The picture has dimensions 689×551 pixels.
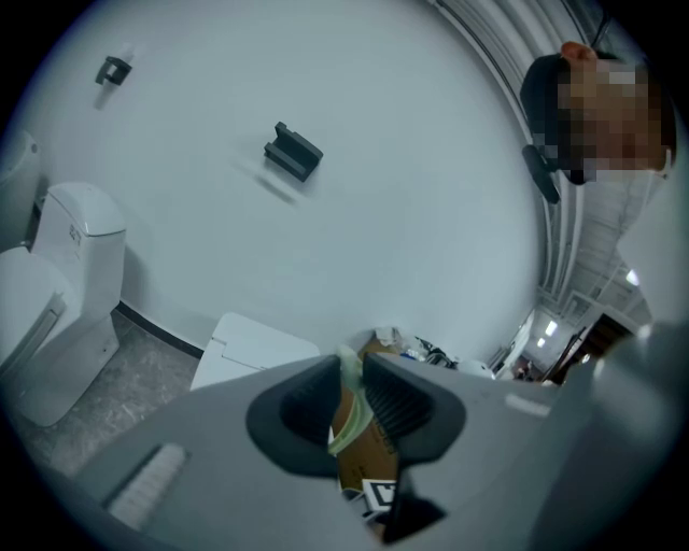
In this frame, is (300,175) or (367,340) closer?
(300,175)

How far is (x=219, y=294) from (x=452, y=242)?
46.37 inches

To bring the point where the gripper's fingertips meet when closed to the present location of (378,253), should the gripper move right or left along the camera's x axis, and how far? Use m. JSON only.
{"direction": "right", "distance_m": 0.120}

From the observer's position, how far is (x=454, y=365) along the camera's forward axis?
2.114 feet

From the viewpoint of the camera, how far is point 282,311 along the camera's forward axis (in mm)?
691

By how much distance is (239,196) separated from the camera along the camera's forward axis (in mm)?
472

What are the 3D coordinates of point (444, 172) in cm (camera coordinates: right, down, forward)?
(45.0, -49.3, 62.8)

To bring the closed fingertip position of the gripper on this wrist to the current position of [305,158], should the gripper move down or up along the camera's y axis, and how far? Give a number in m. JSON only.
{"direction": "up", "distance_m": 0.447}

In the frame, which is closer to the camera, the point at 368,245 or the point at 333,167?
the point at 333,167

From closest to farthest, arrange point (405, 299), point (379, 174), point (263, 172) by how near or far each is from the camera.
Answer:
point (263, 172) → point (379, 174) → point (405, 299)

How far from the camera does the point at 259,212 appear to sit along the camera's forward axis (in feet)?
1.692

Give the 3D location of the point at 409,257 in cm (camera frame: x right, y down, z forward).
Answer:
(29.3, -8.9, 75.7)

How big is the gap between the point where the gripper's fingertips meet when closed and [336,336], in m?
0.777

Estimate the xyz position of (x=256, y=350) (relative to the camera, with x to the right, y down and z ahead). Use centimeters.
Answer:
(-30.6, 24.5, 46.3)

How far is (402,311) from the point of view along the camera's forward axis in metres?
0.887

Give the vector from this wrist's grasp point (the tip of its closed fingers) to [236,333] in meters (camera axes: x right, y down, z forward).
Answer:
(-0.385, 0.137, 0.348)

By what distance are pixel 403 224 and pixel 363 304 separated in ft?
1.384

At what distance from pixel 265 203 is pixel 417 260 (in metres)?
0.717

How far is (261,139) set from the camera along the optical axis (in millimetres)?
415

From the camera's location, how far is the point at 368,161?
0.540m

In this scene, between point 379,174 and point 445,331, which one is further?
point 445,331

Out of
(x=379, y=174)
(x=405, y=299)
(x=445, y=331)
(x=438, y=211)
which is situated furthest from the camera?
(x=445, y=331)

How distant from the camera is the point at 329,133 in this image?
46.6 cm

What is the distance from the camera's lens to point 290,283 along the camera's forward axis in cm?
65.1

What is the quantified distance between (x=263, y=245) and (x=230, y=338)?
1.132 ft

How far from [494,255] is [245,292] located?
1616mm

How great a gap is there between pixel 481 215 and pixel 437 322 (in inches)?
30.08
